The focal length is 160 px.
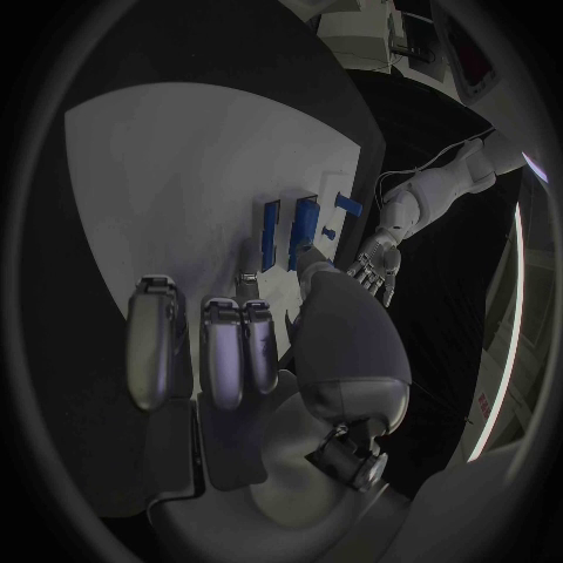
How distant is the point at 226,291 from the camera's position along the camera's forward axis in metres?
0.143

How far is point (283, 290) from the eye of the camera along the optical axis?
0.233m

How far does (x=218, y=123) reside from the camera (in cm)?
7.6

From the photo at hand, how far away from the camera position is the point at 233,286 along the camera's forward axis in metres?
0.149

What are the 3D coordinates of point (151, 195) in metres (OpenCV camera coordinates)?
(-0.069, -0.038, 0.065)

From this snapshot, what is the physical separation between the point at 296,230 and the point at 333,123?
138 millimetres

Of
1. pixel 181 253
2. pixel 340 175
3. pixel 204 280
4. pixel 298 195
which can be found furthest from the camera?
pixel 340 175

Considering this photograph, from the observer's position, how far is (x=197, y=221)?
9.4cm

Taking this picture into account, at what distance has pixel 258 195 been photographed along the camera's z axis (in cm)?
12.6

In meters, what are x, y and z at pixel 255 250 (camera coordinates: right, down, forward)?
(-0.022, -0.024, 0.149)

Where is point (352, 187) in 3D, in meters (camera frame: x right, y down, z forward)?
(0.168, -0.170, 0.309)

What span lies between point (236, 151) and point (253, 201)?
0.037m

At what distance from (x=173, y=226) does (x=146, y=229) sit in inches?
0.67

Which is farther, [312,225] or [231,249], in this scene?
[312,225]

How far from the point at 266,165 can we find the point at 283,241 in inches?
2.41

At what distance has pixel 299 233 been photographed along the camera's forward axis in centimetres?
15.3

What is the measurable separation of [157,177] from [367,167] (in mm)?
479

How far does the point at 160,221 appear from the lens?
75 mm

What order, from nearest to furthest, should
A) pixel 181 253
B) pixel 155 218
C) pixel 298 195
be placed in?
pixel 155 218 < pixel 181 253 < pixel 298 195

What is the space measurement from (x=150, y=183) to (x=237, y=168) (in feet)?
0.195

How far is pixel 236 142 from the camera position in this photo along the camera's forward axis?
90mm

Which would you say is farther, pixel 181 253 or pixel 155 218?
pixel 181 253
